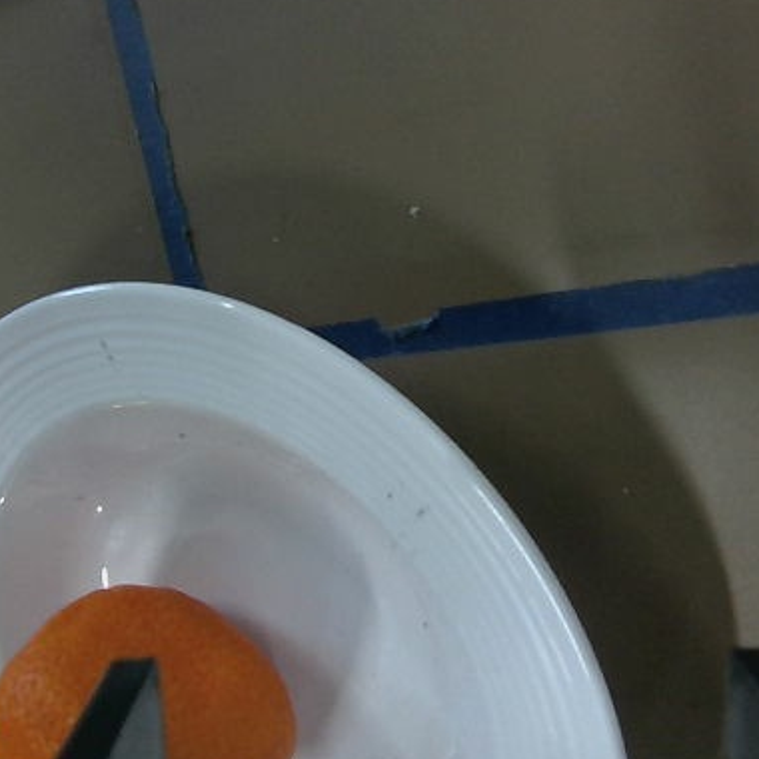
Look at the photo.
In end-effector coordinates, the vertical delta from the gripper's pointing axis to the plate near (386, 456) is 29 millimeters up.
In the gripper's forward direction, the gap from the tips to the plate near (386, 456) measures 35 millimeters.
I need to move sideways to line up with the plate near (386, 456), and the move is 8 millimeters to the left.
